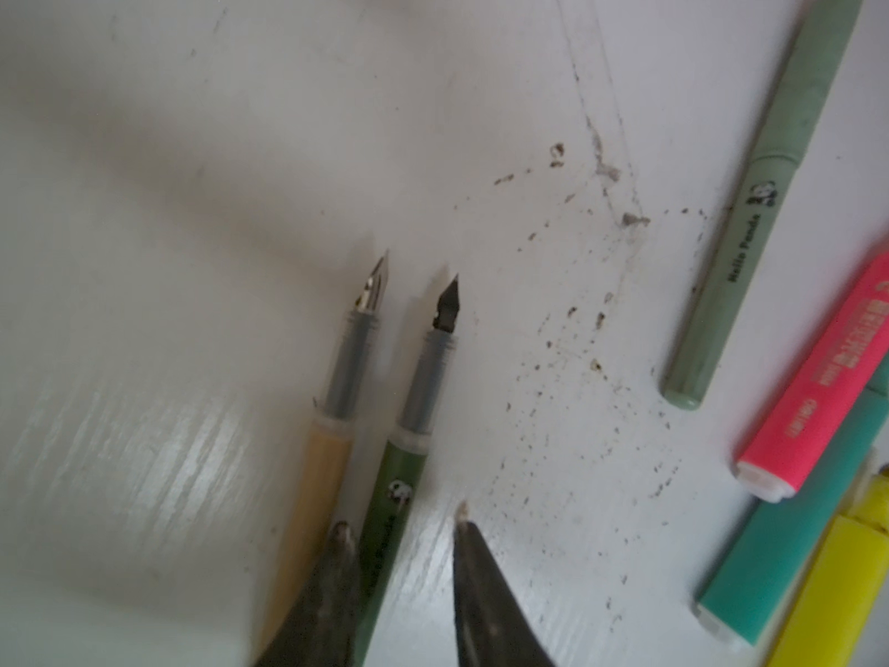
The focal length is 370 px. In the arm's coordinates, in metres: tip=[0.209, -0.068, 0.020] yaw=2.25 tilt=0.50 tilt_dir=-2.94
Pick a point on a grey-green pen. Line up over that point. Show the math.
Grey-green pen: at (777, 156)
Spot straight below the gripper: (400, 539)
Offset right in the image ≈ 0.120 m
Offset up in the image ≈ 0.102 m
Image right, in the arm's axes = (cos(yaw), sin(yaw)) = (cos(2.25), sin(2.25)) = (-0.628, 0.778)
Image up, in the arm's axes = (-sin(yaw), cos(yaw)) = (-0.778, -0.628)
Move = offset right × image right + offset up × image up = 0.120 × (-0.628, 0.778) + 0.102 × (-0.778, -0.628) = (-0.155, 0.029) m
Goal = tip + move = (0.209, -0.068) + (-0.155, 0.029) = (0.054, -0.039) m
Length of the move = √((-0.155)² + 0.029²) = 0.158 m
Lined up before moving (within 0.02 m)? 0.158 ≥ 0.02, so no
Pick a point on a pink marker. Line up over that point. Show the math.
Pink marker: at (777, 462)
Spot straight below the gripper: (400, 539)
Offset right in the image ≈ 0.125 m
Offset up in the image ≈ 0.011 m
Image right, in the arm's axes = (cos(yaw), sin(yaw)) = (cos(2.25), sin(2.25)) = (-0.628, 0.778)
Image up, in the arm's axes = (-sin(yaw), cos(yaw)) = (-0.778, -0.628)
Move = offset right × image right + offset up × image up = 0.125 × (-0.628, 0.778) + 0.011 × (-0.778, -0.628) = (-0.087, 0.090) m
Goal = tip + move = (0.209, -0.068) + (-0.087, 0.090) = (0.122, 0.022) m
Length of the move = √((-0.087)² + 0.090²) = 0.125 m
Lined up before moving (within 0.02 m)? 0.125 ≥ 0.02, so no
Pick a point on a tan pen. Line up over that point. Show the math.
Tan pen: at (328, 448)
Spot straight below the gripper: (400, 539)
Offset right in the image ≈ -0.018 m
Offset up in the image ≈ 0.022 m
Image right, in the arm's axes = (cos(yaw), sin(yaw)) = (cos(2.25), sin(2.25)) = (-0.628, 0.778)
Image up, in the arm's axes = (-sin(yaw), cos(yaw)) = (-0.778, -0.628)
Move = offset right × image right + offset up × image up = -0.018 × (-0.628, 0.778) + 0.022 × (-0.778, -0.628) = (-0.006, -0.028) m
Goal = tip + move = (0.209, -0.068) + (-0.006, -0.028) = (0.203, -0.096) m
Length of the move = √((-0.006)² + (-0.028)²) = 0.029 m
Lined up before moving (within 0.02 m)? 0.029 ≥ 0.02, so no
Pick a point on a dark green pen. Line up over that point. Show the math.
Dark green pen: at (410, 441)
Spot straight below the gripper: (400, 539)
Offset right in the image ≈ 0.002 m
Offset up in the image ≈ 0.024 m
Image right, in the arm's axes = (cos(yaw), sin(yaw)) = (cos(2.25), sin(2.25)) = (-0.628, 0.778)
Image up, in the arm's axes = (-sin(yaw), cos(yaw)) = (-0.778, -0.628)
Move = offset right × image right + offset up × image up = 0.002 × (-0.628, 0.778) + 0.024 × (-0.778, -0.628) = (-0.020, -0.014) m
Goal = tip + move = (0.209, -0.068) + (-0.020, -0.014) = (0.189, -0.082) m
Length of the move = √((-0.020)² + (-0.014)²) = 0.024 m
Lined up before moving (within 0.02 m)? 0.024 ≥ 0.02, so no
